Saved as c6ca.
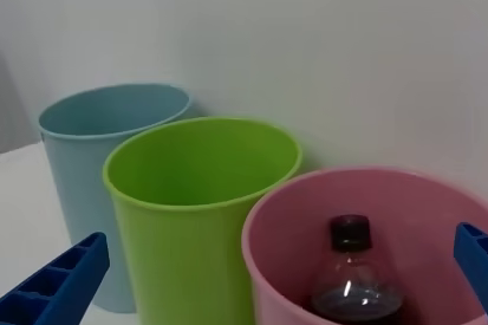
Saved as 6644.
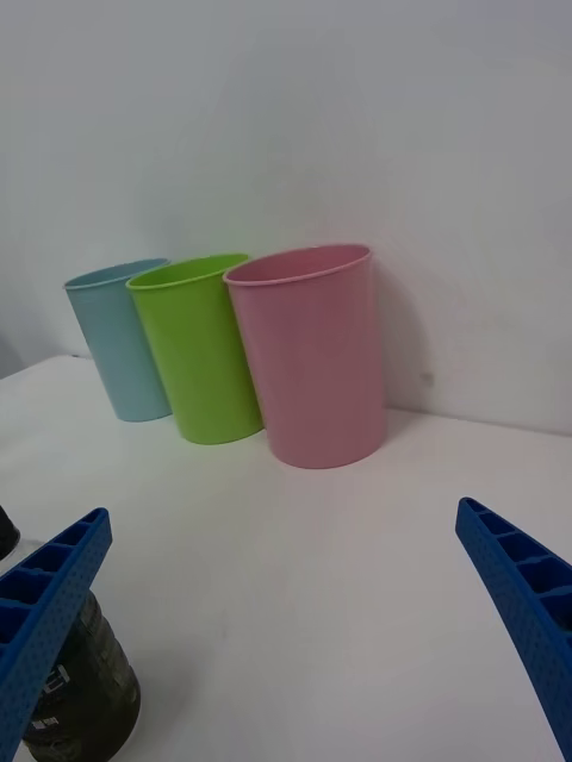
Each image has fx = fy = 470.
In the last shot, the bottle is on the left.
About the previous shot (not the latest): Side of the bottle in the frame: right.
